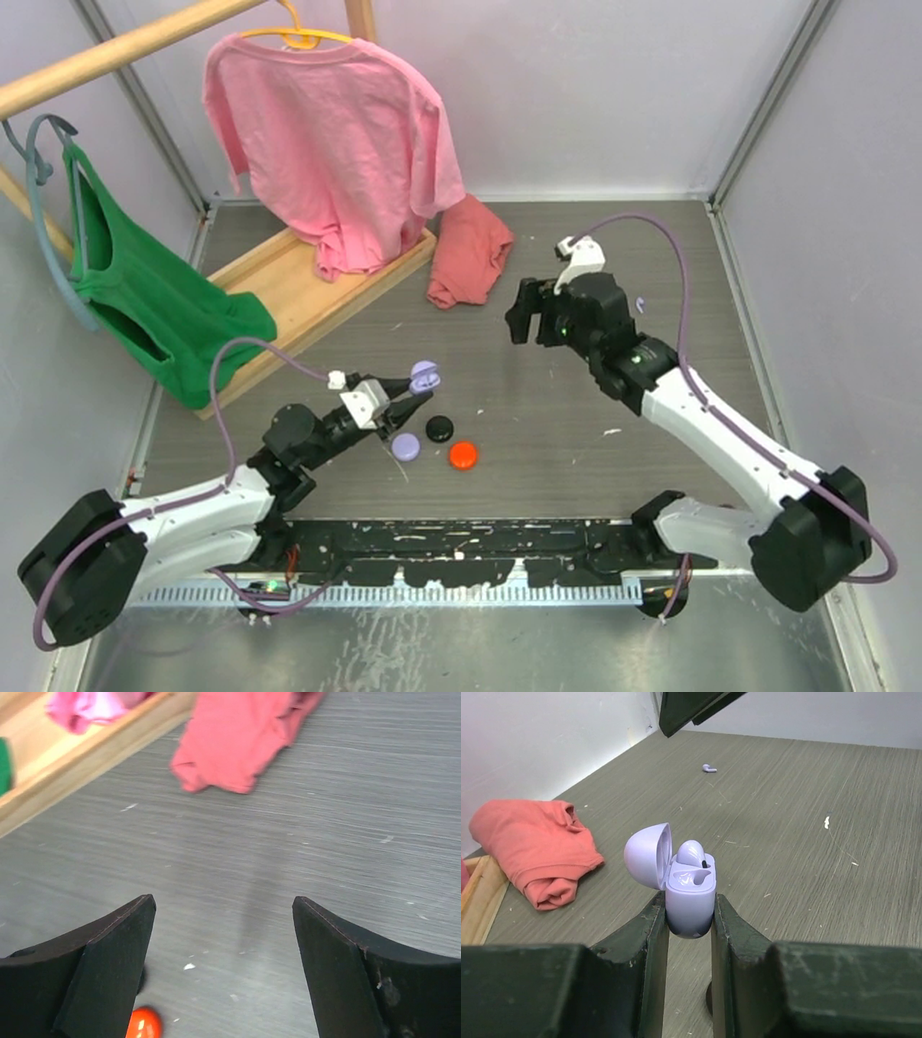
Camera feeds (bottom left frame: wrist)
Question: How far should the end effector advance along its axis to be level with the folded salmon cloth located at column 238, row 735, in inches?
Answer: About 10.5 inches.

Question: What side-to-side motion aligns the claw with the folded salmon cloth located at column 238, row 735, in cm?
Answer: 1.6 centimeters right.

